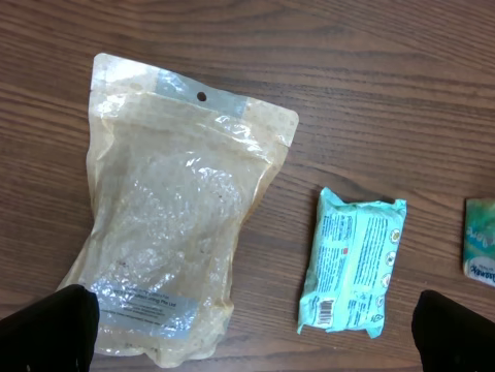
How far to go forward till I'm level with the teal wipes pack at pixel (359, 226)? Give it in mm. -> 162 mm.
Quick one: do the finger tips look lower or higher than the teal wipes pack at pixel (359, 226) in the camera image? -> Lower.
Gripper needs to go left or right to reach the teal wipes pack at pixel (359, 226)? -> Right.
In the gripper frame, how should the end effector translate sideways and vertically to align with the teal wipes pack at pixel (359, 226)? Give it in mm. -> 89 mm to the right and 78 mm down.
